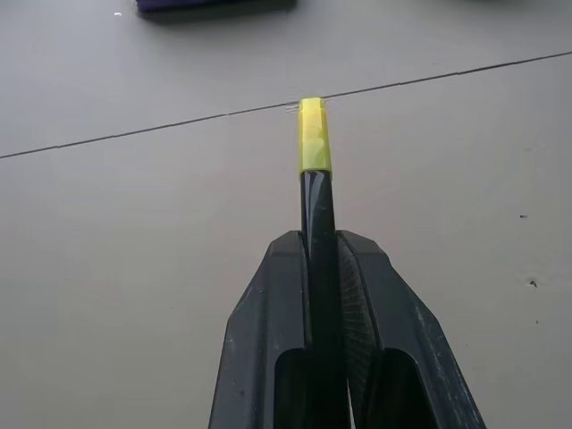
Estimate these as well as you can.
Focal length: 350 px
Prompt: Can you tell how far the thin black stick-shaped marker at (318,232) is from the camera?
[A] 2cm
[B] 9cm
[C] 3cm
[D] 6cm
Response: B

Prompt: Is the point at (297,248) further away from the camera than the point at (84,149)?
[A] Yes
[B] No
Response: B

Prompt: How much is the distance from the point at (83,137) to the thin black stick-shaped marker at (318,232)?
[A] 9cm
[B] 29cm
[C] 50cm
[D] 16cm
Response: D

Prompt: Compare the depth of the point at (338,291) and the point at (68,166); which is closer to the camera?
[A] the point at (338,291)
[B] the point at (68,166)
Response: A

